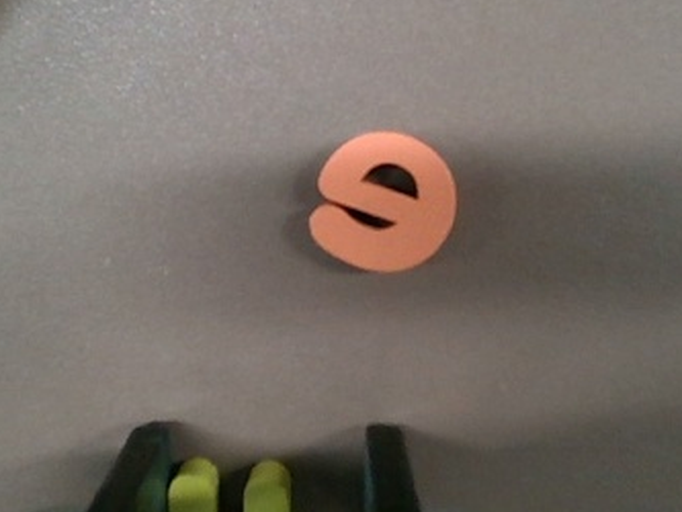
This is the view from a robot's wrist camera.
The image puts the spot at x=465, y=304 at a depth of 155 millimeters.
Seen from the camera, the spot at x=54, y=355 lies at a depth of 158 millimeters.
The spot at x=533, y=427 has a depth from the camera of 159 millimeters.
